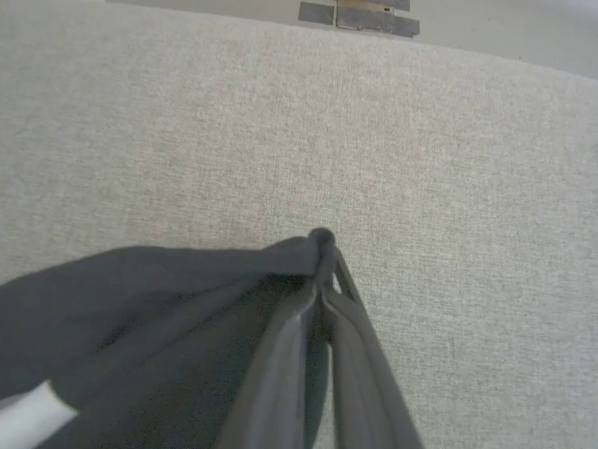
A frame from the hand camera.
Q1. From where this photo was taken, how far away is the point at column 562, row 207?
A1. 17.1 centimeters.

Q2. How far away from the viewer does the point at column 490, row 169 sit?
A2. 17.3 centimeters.

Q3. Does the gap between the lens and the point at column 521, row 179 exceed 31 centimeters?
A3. Nope.

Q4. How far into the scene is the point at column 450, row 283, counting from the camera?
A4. 15.1 centimeters.

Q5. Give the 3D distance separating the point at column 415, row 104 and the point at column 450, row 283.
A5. 10.7 centimeters.

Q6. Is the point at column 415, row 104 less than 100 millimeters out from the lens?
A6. Nope.

